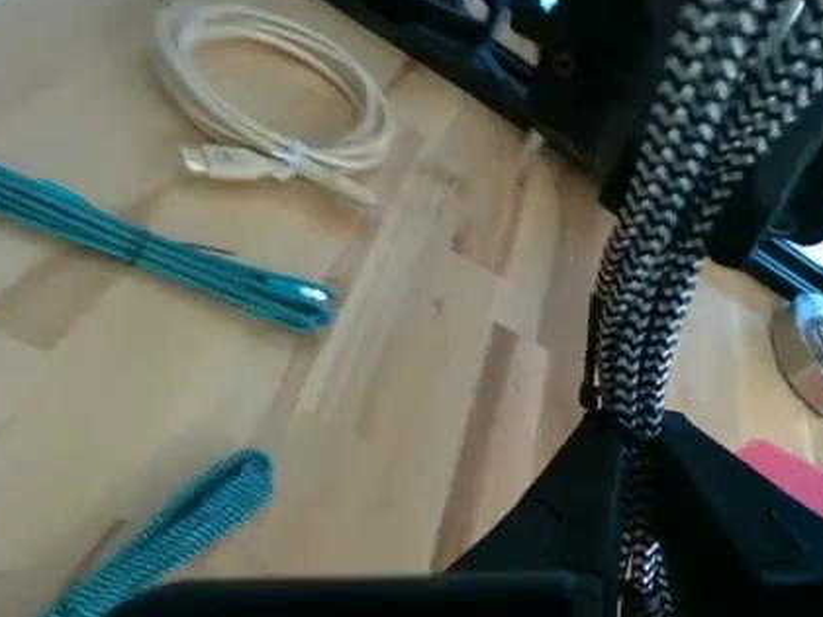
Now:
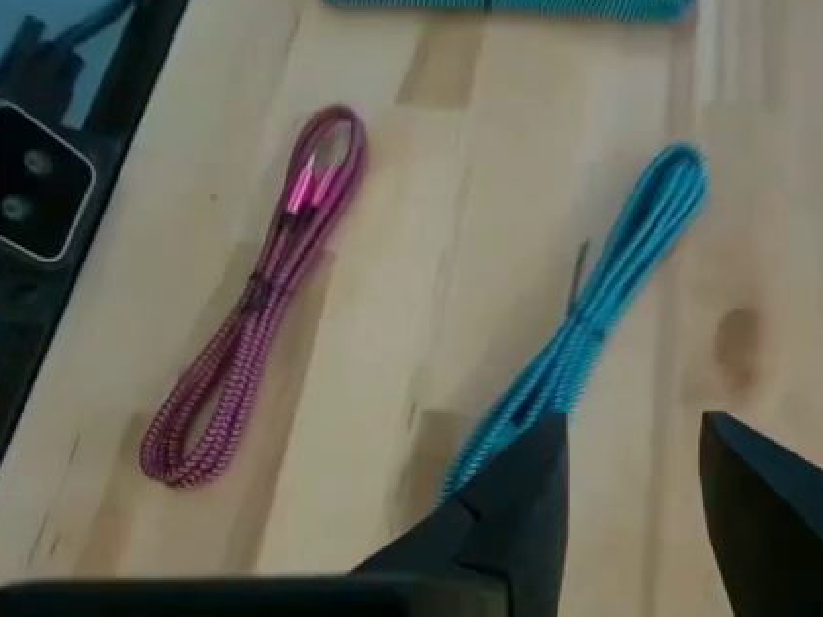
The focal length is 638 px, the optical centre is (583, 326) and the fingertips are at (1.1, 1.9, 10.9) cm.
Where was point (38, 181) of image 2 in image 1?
out of view
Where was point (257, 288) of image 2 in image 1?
out of view
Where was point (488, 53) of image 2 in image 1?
[109, 303]
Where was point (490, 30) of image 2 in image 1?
[123, 282]
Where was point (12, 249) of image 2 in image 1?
out of view
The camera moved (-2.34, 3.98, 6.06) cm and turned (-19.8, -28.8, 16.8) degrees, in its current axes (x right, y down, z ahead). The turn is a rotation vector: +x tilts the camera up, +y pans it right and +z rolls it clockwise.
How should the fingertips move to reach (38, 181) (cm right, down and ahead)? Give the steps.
Match in image 1: out of view, so can't triangulate
Depth ≈ 21.7 cm
Right of the camera ≈ -18.8 cm
Down from the camera ≈ -5.0 cm
From the fingertips = (right, down, depth) - fingertips = (-18.8, -5.0, 21.7) - (1.1, 1.9, 10.9) = (-19.9, -6.9, 10.8) cm
Between the fingers? no
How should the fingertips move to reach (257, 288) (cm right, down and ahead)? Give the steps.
Match in image 1: out of view, so can't triangulate
Depth ≈ 22.9 cm
Right of the camera = (x - centre x) · depth / focal length = (257 - 583) · 22.9 / 638 = -11.7 cm
Down from the camera = (y - centre y) · depth / focal length = (288 - 326) · 22.9 / 638 = -1.4 cm
From the fingertips = (right, down, depth) - fingertips = (-11.7, -1.4, 22.9) - (1.1, 1.9, 10.9) = (-12.8, -3.3, 12.0) cm
Between the fingers? no
